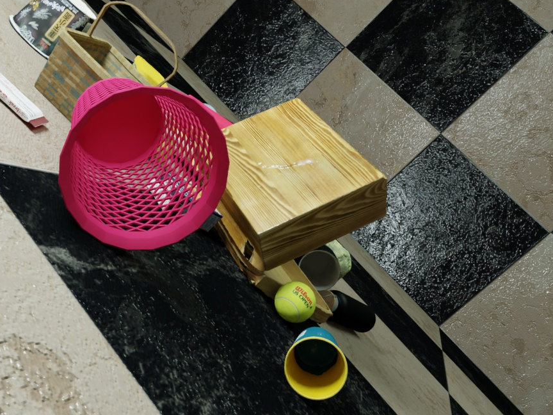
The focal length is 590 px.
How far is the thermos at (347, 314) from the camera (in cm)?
119.8
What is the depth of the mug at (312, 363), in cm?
79.1
